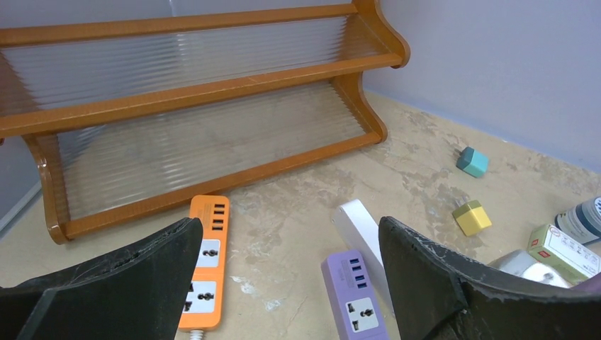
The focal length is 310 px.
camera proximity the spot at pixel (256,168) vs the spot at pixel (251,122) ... the spot at pixel (256,168)
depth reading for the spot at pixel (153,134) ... 46.7 centimeters
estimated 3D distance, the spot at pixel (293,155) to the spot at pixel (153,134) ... 21.8 centimeters
